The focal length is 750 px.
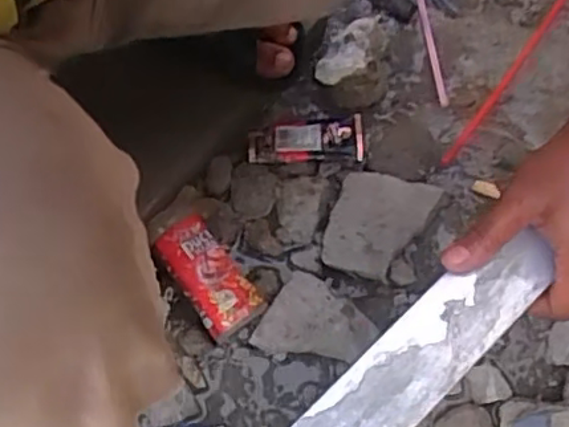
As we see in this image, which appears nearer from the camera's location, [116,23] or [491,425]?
[116,23]

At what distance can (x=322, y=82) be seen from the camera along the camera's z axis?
75.5 centimetres

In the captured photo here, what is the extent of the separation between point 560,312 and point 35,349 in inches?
13.85

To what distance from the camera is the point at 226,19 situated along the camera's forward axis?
17.95 inches

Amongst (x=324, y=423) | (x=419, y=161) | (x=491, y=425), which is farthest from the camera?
(x=419, y=161)

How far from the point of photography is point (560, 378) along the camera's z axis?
27.06 inches

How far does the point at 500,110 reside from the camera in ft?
2.59

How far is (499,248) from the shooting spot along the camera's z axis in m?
0.46

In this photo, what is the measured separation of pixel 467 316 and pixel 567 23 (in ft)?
1.72

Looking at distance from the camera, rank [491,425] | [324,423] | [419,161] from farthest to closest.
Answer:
[419,161] > [491,425] > [324,423]

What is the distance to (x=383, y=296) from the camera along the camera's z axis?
70.8 cm

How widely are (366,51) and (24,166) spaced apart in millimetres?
539

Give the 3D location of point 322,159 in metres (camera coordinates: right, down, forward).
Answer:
(0.037, -0.052, 0.742)

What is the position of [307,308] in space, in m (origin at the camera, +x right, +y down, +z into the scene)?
(0.020, 0.085, 0.661)

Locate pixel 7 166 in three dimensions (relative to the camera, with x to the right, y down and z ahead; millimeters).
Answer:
(-88, -15, 238)

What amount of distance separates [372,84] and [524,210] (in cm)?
32.7

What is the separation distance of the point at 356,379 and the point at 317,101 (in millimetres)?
419

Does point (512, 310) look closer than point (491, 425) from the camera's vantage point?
Yes

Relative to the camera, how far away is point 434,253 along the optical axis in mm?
719

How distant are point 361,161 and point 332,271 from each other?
0.11 meters

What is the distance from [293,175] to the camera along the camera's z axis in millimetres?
732

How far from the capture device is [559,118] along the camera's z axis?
79.7 cm

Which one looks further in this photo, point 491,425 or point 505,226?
point 491,425
